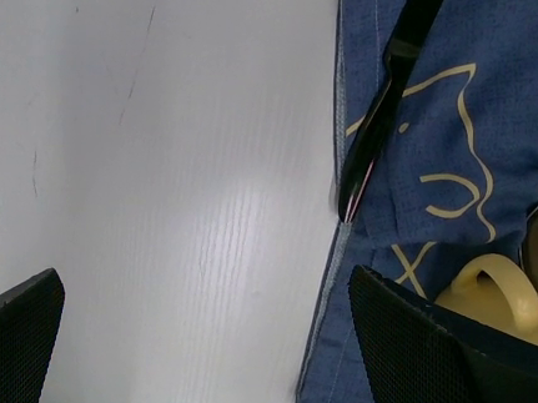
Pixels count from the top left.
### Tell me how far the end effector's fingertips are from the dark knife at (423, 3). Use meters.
Approximately 0.219 meters.

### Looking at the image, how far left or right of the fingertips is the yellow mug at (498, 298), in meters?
Right 0.160 meters.

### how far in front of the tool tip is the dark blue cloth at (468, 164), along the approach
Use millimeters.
Approximately 124 millimeters.

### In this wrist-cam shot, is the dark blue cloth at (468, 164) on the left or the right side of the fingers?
Right.

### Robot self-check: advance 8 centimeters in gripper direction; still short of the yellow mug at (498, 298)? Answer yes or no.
No.

